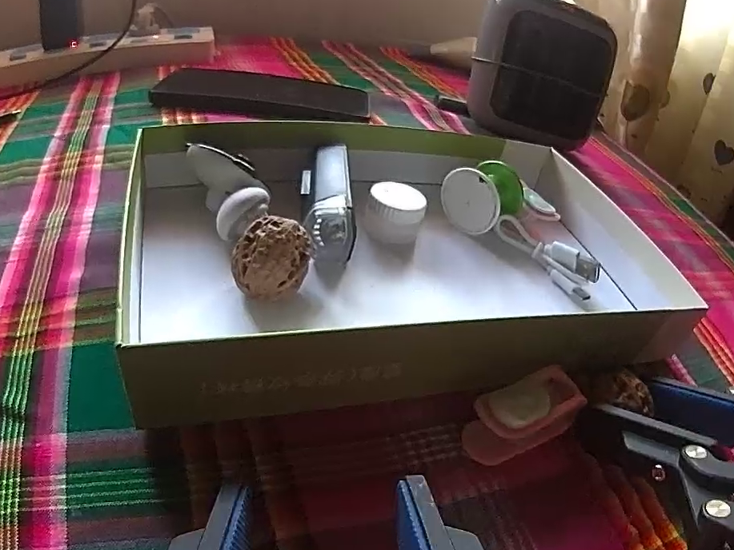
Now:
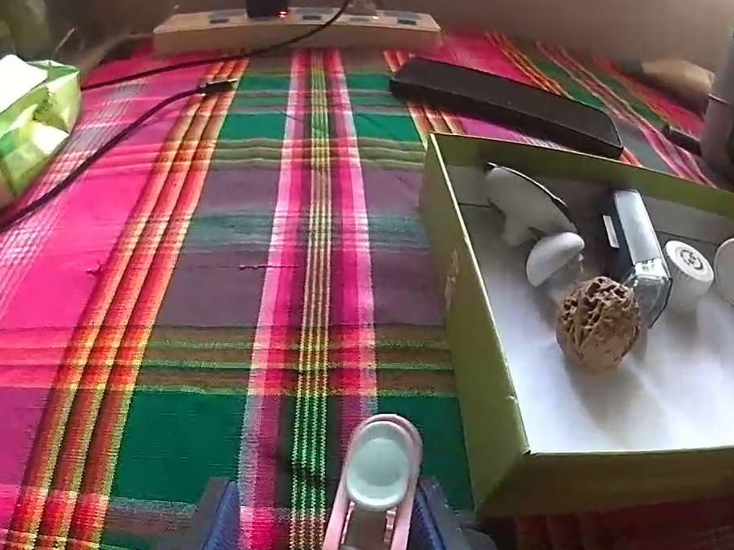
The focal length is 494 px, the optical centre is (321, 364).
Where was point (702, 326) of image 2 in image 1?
[419, 253]
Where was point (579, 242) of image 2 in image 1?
[259, 193]
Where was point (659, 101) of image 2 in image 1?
[442, 77]
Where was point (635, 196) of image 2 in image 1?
[338, 148]
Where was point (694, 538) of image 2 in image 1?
[392, 438]
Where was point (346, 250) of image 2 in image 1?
[69, 239]
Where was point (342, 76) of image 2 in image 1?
[113, 95]
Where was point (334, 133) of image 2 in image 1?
[87, 146]
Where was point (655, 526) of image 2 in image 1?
[340, 429]
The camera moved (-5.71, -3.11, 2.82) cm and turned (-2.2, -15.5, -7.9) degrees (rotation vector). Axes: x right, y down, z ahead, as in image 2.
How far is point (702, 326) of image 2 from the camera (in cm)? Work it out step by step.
Same point in image 1: (419, 253)
Lens distortion: too large to triangulate
Depth ≈ 16.6 cm
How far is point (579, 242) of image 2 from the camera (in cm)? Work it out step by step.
Same point in image 1: (259, 193)
Lens distortion: too large to triangulate
Depth ≈ 15.5 cm
